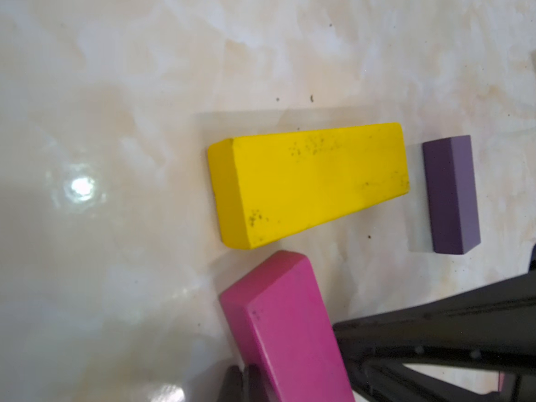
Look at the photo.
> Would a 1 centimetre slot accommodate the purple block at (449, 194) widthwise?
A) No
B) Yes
A
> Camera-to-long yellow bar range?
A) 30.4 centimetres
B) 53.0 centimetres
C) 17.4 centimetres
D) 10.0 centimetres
D
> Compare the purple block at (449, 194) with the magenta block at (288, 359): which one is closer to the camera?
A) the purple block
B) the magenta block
B
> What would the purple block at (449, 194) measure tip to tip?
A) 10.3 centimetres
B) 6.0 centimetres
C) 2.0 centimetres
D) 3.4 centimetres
B
